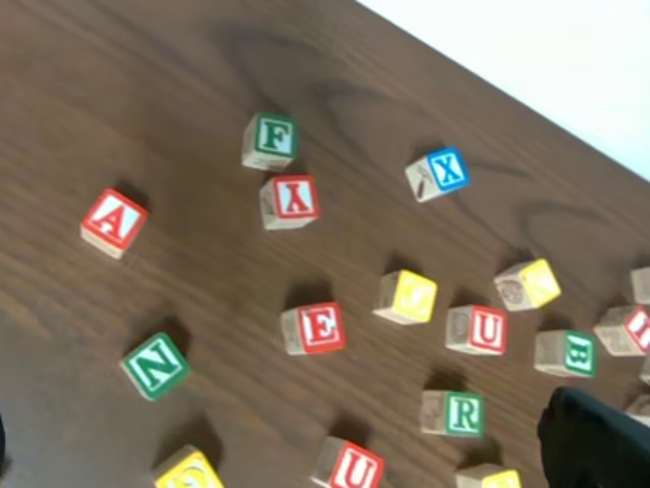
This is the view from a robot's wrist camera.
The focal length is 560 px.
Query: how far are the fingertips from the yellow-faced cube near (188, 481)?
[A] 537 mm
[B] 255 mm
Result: B
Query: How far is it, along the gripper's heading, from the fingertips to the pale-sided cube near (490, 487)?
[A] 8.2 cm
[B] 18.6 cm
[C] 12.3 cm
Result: B
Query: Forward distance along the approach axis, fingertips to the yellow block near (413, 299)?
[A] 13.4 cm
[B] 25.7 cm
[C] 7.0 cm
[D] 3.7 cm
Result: B
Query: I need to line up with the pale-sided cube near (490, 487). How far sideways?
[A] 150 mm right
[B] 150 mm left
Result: A
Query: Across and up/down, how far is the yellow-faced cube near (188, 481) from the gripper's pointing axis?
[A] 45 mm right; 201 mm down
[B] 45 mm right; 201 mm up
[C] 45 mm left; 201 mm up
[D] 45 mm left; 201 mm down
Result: D
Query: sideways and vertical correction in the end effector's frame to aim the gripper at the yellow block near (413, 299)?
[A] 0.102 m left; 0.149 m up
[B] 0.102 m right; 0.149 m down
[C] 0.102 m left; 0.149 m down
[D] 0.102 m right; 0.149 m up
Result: B
